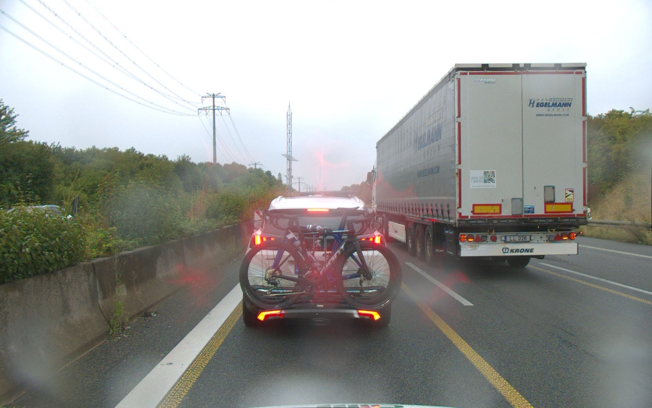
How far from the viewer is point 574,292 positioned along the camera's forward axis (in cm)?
965

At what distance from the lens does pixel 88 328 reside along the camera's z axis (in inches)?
223

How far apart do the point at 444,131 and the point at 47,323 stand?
875 centimetres

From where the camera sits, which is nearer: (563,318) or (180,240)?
(563,318)

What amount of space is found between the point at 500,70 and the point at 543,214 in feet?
8.77

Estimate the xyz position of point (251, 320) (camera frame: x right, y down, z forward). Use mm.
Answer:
(-781, 1111, 5335)

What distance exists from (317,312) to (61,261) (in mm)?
2531

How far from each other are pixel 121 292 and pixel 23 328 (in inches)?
74.1

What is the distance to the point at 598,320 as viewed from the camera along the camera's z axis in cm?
718

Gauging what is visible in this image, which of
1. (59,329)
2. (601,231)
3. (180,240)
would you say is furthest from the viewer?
(601,231)

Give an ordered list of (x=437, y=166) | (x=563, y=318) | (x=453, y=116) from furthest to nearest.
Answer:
(x=437, y=166), (x=453, y=116), (x=563, y=318)

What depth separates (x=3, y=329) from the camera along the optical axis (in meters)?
4.32

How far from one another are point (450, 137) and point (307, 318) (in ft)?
22.0

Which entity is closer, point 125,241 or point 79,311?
point 79,311

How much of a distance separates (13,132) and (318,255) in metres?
40.5

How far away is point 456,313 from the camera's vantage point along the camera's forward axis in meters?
7.64

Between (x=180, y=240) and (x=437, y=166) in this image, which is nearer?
(x=180, y=240)

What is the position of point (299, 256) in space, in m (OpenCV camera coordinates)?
(-0.32, 0.53, 5.50)

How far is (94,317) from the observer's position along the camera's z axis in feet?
19.6

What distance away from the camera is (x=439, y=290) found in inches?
389

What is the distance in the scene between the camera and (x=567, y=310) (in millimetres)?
7751

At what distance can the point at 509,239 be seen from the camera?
10547 millimetres

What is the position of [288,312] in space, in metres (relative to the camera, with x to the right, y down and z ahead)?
(-0.43, 1.06, 5.44)
